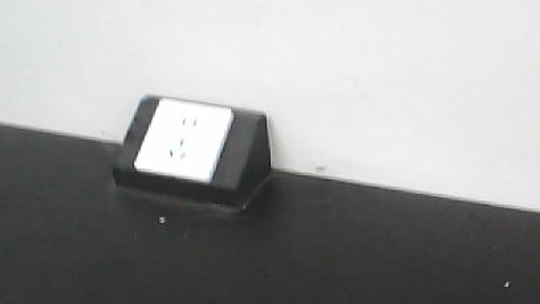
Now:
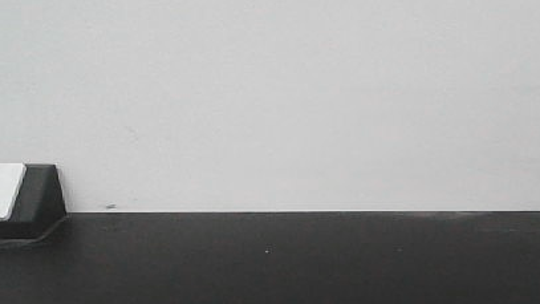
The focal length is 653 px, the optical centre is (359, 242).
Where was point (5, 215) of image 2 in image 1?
[208, 177]
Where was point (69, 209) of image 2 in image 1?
[275, 165]
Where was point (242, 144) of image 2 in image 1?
[493, 116]
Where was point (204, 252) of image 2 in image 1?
[429, 267]
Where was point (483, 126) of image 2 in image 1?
out of view
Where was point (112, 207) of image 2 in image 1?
[321, 170]
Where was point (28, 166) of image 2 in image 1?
[236, 113]
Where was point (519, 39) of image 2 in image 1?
out of view
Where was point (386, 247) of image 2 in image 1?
out of view
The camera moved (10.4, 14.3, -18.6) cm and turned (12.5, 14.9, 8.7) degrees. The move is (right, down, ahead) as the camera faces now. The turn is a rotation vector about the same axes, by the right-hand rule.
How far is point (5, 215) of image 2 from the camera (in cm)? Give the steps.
In image 1: (208, 177)
Lens distortion: small
With the camera's turn undone = (208, 177) rotated by (-12.5, -14.9, -8.7) degrees = (13, 361)
Parallax in y = 361 - 215 = 146 px
Pixels from centre = 361 - 242 = 119 px
Depth = (focal length · move down - pixels from centre · move ahead) / parallax = (653 · 14.3 - 119 · (-18.6)) / 146 = (9337.9 - (-2213.4)) / 146 = 11551.3 / 146 = 79.1 cm
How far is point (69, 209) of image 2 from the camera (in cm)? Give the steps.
In image 1: (275, 165)
Lens distortion: small
With the camera's turn undone = (275, 165) rotated by (-12.5, -14.9, -8.7) degrees = (92, 336)
Parallax in y = 336 - 209 = 127 px
Pixels from centre = 336 - 242 = 94 px
Depth = (focal length · move down - pixels from centre · move ahead) / parallax = (653 · 14.3 - 94 · (-18.6)) / 127 = (9337.9 - (-1748.4)) / 127 = 11086.3 / 127 = 87.3 cm
